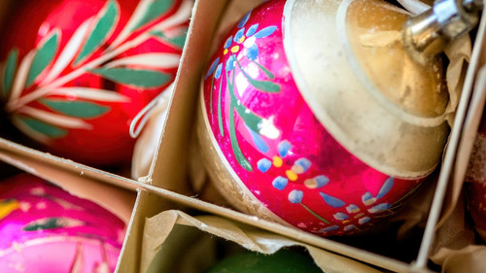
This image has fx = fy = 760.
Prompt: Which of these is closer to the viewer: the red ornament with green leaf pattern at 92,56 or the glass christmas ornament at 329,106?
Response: Should be the glass christmas ornament.

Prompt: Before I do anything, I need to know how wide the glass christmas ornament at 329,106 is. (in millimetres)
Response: Roughly 55 mm.

